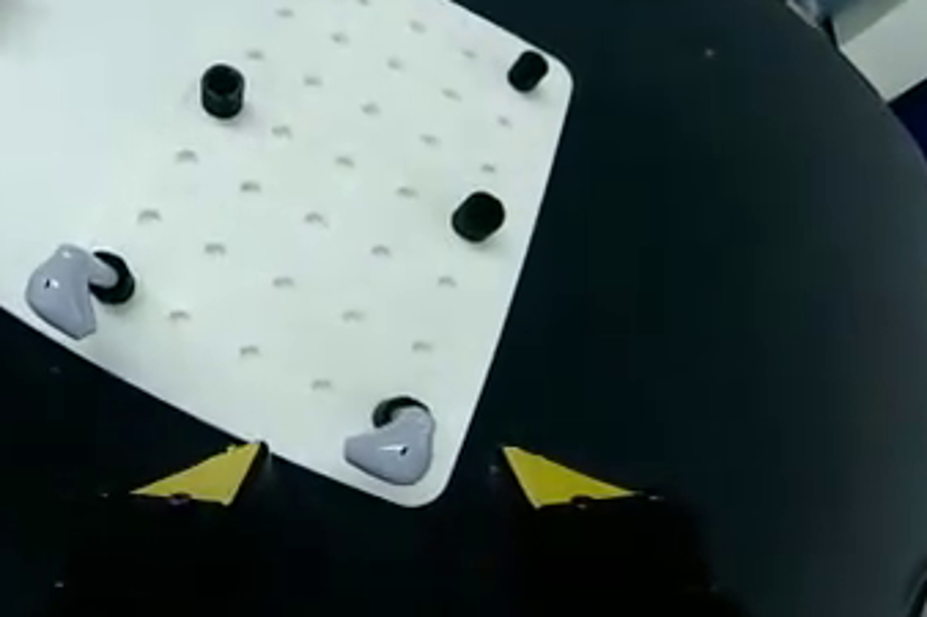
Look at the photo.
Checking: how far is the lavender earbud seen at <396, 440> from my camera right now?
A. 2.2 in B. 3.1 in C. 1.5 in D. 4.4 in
D
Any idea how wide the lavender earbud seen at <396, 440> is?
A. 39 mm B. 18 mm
B
